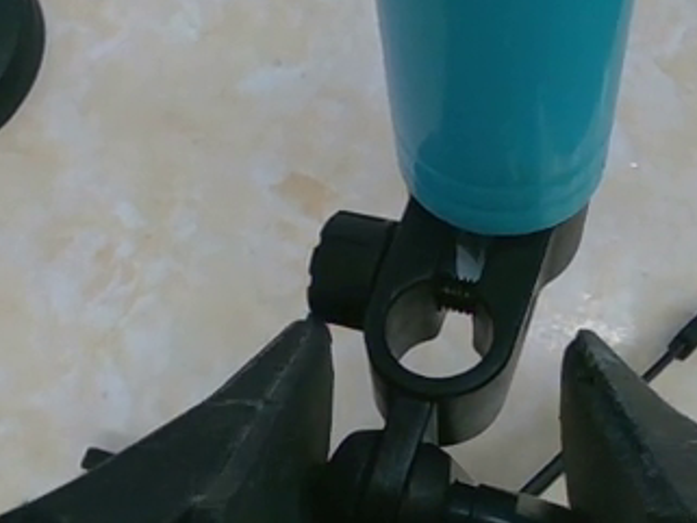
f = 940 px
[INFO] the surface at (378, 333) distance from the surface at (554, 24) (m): 0.05
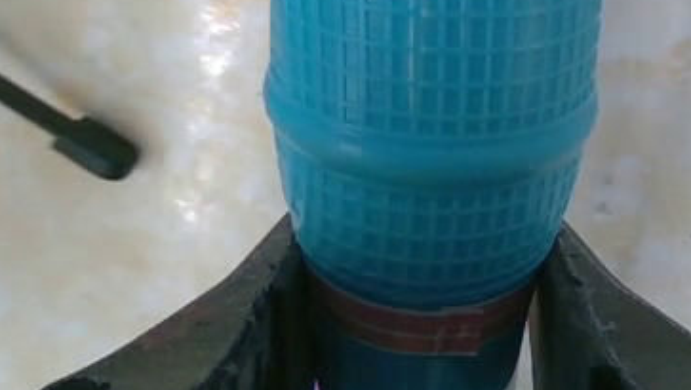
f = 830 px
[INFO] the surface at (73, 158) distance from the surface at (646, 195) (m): 0.16
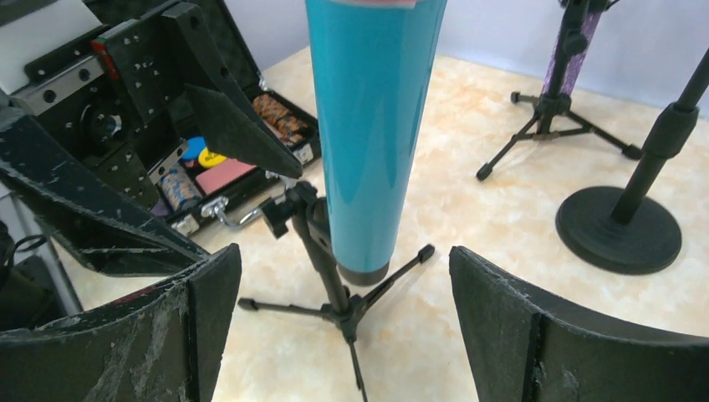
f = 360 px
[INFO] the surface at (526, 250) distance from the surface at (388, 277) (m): 0.15
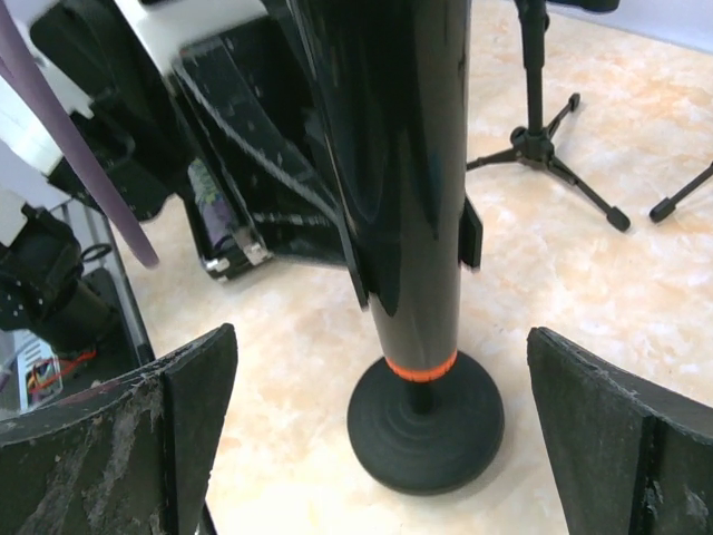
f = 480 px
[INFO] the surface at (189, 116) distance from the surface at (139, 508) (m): 0.17
